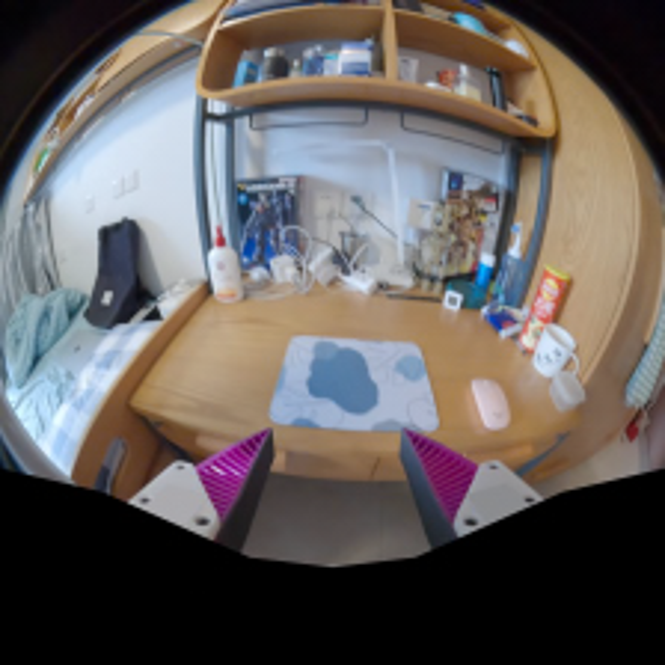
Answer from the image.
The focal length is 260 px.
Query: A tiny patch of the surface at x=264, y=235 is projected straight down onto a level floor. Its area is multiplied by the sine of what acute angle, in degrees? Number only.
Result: 0
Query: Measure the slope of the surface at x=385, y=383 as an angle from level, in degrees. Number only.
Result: 2
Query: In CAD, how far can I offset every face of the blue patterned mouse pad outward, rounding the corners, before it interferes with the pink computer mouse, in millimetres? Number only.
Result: 74
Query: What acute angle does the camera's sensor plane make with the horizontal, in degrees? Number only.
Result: 53
